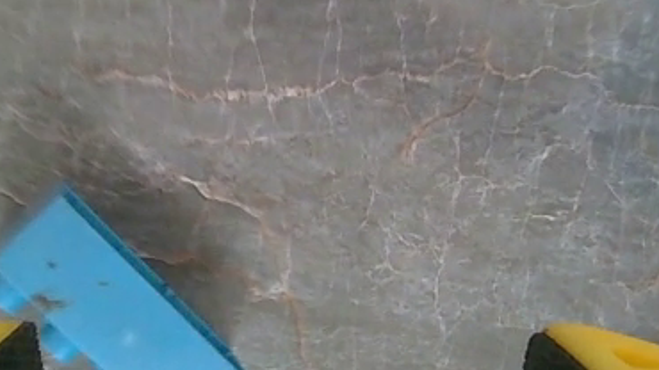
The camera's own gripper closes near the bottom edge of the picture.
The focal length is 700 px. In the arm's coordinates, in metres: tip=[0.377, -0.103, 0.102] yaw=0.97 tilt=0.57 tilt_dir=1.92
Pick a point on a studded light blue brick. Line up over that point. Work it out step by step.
Studded light blue brick: at (107, 308)
Going straight down, the gripper lands at: (163, 236)
Error right in the picture ≈ -0.017 m
Error up in the picture ≈ -0.008 m
Picture right, in the arm's axes = (cos(yaw), sin(yaw)) = (cos(0.97), sin(0.97)) = (0.565, 0.825)
Picture up, in the arm's axes = (-sin(yaw), cos(yaw)) = (-0.825, 0.565)
Move = error right × picture right + error up × picture up = -0.017 × (0.565, 0.825) + (-0.008) × (-0.825, 0.565) = (-0.003, -0.019) m
Target = tip + move = (0.377, -0.103) + (-0.003, -0.019) = (0.374, -0.122) m
Length of the move = √((-0.003)² + (-0.019)²) = 0.019 m
Lined up to begin with (within 0.02 m)? 0.019 < 0.02, so yes
